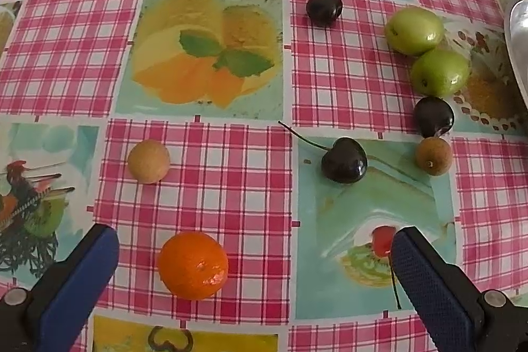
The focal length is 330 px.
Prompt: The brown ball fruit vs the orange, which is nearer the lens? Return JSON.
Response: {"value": "orange"}

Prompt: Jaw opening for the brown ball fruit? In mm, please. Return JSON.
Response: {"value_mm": 27}

